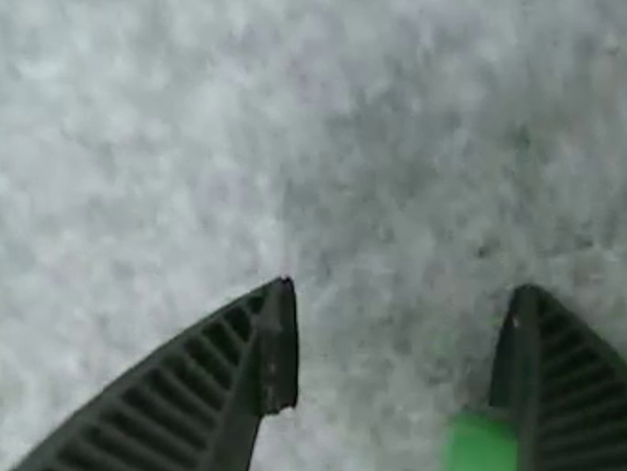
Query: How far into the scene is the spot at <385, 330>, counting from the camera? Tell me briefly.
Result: Close to 0.126 m.
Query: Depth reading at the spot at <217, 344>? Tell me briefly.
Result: Maybe 0.112 m.
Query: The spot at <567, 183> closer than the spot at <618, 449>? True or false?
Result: false
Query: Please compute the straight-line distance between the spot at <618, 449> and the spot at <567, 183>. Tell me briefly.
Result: Roughly 0.039 m.
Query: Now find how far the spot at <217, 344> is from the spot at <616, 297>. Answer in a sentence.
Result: That's roughly 0.055 m.
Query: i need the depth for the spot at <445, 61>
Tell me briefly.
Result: Depth: 0.122 m.
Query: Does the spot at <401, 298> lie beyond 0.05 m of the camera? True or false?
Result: true
